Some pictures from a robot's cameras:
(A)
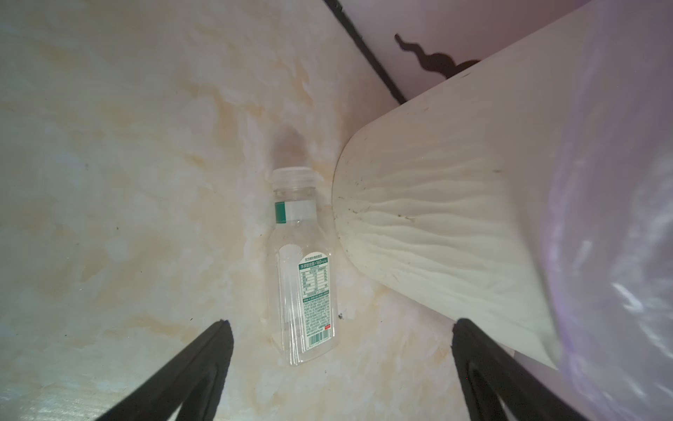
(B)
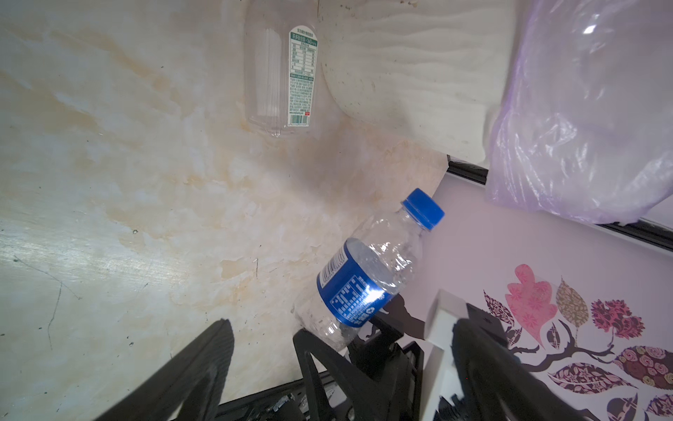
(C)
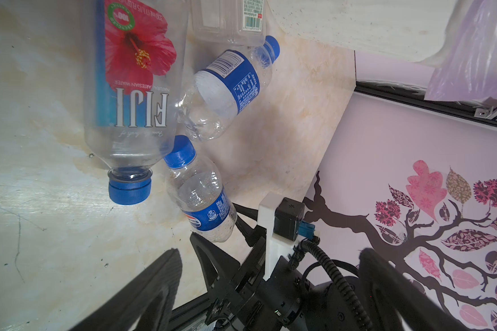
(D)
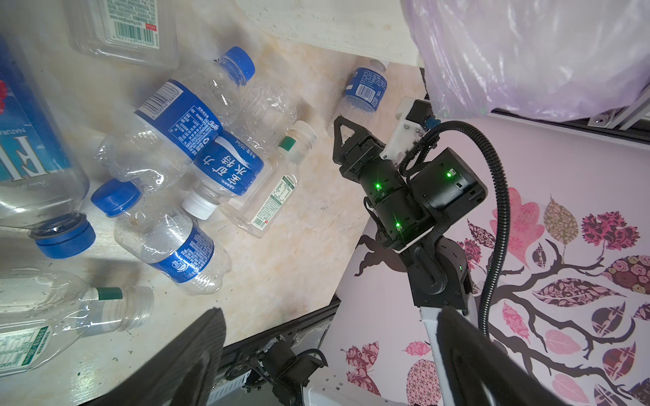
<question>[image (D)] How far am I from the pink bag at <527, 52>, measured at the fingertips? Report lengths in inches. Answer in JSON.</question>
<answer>{"result_in": 5.4}</answer>
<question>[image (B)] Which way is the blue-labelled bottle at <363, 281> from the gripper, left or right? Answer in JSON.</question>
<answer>{"result": "right"}</answer>
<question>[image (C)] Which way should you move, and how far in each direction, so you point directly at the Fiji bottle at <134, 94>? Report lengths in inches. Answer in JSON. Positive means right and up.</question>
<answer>{"right_in": -3.5, "up_in": 2.5}</answer>
